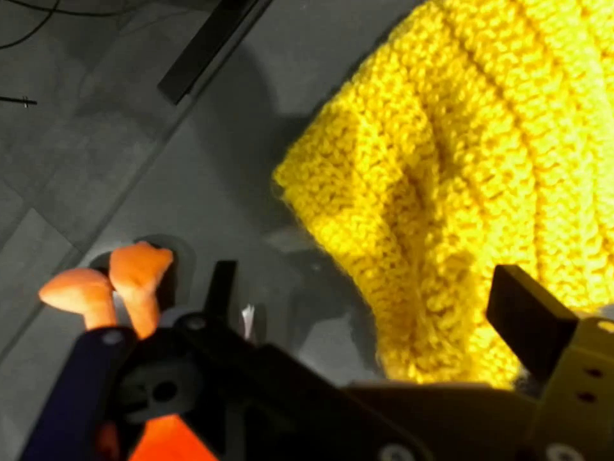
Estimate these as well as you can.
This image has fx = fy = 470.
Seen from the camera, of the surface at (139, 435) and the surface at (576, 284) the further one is the surface at (576, 284).
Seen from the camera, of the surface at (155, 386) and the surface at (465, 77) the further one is the surface at (465, 77).
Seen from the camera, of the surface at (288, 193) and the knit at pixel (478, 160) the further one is the surface at (288, 193).
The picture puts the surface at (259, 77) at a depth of 23.8 centimeters.
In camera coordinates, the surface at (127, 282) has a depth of 23.6 centimeters.
